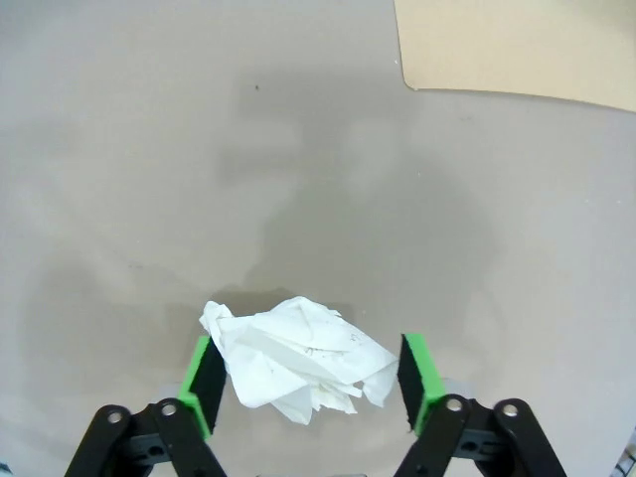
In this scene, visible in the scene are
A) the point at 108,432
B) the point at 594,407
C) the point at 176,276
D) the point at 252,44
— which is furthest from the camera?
the point at 594,407

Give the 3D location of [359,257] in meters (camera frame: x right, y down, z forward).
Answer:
(0.019, 0.004, 0.163)

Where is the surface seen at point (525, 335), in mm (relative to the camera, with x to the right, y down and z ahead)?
(118, 50, 179)

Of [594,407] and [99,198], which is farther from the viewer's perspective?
[594,407]

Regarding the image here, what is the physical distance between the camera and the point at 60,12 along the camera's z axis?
0.411ft

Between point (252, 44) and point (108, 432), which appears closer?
point (108, 432)

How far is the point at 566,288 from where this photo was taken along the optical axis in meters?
0.174

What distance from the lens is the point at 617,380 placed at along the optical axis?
197 millimetres

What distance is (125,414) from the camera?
8.7 cm

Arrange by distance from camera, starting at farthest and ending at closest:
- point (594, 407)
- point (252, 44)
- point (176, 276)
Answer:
point (594, 407), point (176, 276), point (252, 44)

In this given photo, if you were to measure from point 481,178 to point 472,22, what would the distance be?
0.257 feet

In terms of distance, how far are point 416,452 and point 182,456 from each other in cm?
5.8

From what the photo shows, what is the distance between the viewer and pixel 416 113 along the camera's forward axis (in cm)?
15.0

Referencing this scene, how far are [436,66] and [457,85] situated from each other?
0.013 metres

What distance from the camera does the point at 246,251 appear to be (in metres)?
0.160

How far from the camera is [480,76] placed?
0.479 ft

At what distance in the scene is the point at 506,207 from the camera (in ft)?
0.529

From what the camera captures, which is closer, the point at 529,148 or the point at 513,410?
the point at 513,410

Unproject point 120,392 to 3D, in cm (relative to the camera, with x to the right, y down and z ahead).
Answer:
(-11.3, 8.2, 17.4)

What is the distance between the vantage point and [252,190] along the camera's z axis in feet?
0.505

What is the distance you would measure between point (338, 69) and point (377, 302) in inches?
4.25

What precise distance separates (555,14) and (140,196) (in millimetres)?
238

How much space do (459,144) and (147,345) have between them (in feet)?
0.598
